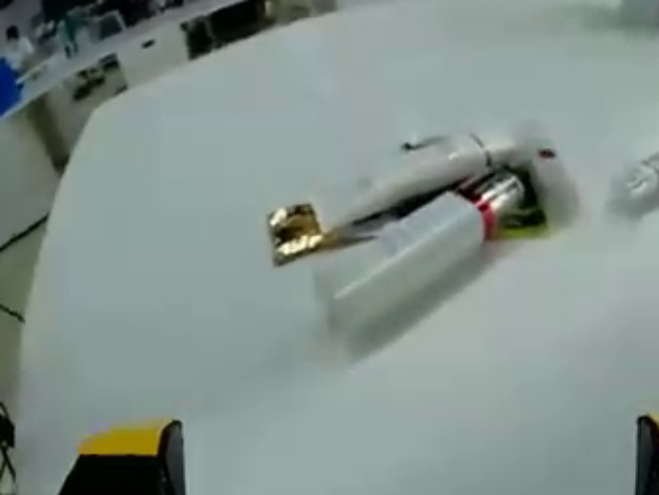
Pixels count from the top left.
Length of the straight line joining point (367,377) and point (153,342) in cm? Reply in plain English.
Point (367,377) and point (153,342) are 17.6 cm apart.
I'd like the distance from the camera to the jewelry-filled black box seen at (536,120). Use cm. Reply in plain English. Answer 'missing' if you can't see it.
missing
